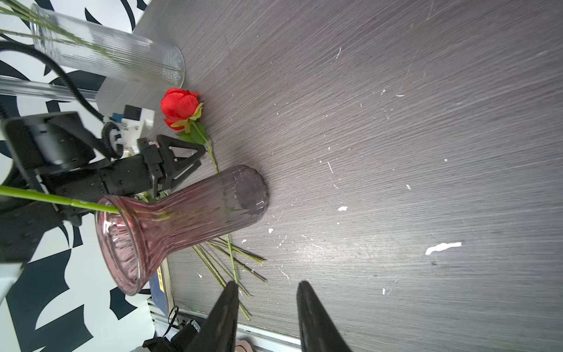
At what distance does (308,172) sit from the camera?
0.979 ft

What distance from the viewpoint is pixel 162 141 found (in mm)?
313

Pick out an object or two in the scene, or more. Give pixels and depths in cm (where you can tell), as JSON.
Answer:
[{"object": "red rose", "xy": [179, 106], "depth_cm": 37.9}, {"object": "clear ribbed vase", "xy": [116, 58]}]

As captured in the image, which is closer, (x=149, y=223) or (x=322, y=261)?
(x=149, y=223)

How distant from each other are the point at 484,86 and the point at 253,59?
283mm

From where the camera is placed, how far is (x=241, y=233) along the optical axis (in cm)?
40.0

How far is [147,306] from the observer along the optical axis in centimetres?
73.3

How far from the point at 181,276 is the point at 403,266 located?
0.549 meters

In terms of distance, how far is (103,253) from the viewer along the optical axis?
0.217m

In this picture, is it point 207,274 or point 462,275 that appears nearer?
point 462,275

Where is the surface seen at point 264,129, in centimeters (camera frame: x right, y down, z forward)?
(-0.9, -7.7, 33.0)

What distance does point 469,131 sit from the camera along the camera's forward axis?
0.195m

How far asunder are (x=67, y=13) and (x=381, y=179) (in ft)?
2.404

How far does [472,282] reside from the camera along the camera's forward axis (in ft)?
0.695

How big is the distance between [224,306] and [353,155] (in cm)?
23.5

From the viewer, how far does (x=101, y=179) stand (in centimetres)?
27.5

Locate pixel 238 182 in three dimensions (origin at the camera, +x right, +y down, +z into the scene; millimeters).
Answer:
(-47, 6, 302)

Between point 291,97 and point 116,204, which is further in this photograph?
point 291,97
